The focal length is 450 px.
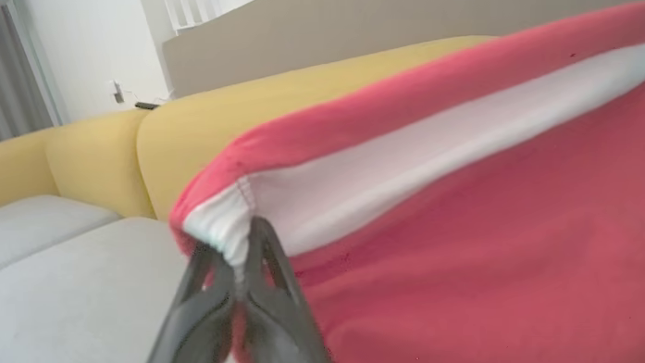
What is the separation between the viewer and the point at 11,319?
0.825 metres

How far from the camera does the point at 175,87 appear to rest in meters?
1.653

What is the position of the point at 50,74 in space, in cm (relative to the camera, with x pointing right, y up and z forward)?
(-166.5, 66.9, 254.8)

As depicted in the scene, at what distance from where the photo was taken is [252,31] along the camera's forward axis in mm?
1285

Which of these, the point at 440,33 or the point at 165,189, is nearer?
the point at 440,33

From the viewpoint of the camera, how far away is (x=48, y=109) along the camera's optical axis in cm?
287.1

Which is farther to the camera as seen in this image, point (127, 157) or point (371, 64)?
point (127, 157)

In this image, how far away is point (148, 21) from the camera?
5.234 ft

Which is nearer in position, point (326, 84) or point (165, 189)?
point (326, 84)

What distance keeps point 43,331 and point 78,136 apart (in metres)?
1.210

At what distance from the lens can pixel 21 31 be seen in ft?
8.694

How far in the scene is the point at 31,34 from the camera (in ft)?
8.309

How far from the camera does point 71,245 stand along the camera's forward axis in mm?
1163

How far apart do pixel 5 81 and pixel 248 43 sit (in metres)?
2.346

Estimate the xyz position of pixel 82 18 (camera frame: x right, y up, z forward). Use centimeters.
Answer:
(-110.7, 77.0, 195.7)

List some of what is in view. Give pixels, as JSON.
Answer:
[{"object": "white band", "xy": [429, 147]}, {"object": "red garment", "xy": [522, 286]}]

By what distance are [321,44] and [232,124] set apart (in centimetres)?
31.4

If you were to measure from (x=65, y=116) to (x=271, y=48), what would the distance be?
2.012 m
